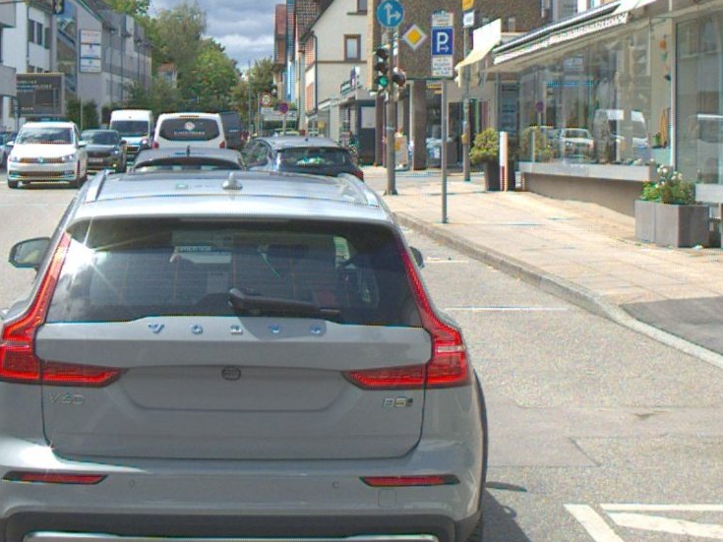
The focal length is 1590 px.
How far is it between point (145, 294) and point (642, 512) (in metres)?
2.92

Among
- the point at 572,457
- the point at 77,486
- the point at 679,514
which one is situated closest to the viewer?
the point at 77,486

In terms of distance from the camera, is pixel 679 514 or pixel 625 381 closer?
pixel 679 514

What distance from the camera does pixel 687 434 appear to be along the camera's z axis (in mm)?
9296

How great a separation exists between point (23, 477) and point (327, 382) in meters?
1.00

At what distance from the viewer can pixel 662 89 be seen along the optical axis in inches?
1043

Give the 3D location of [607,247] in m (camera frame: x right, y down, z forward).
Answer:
(3.09, -0.29, 20.37)

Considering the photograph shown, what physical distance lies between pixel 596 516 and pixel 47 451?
3019 mm

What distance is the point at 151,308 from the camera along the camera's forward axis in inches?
226

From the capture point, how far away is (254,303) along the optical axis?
690cm

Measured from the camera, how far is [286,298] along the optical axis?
6793 millimetres

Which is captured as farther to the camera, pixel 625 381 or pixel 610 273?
pixel 610 273

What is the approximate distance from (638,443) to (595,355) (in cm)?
343

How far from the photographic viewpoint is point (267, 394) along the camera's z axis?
5029 mm

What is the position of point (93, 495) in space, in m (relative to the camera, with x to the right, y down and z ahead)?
(-0.83, 0.66, 4.92)

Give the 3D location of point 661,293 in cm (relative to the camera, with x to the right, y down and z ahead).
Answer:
(284, 20, 1540)

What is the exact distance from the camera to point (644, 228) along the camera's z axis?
22129 mm

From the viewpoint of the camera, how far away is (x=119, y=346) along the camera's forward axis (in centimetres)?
494

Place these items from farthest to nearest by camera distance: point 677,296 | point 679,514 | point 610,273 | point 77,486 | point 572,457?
point 610,273 → point 677,296 → point 572,457 → point 679,514 → point 77,486

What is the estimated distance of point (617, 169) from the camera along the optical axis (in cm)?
2473

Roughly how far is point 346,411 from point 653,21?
18.4 meters

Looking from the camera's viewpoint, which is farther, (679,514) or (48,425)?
(679,514)

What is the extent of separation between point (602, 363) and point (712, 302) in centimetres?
326
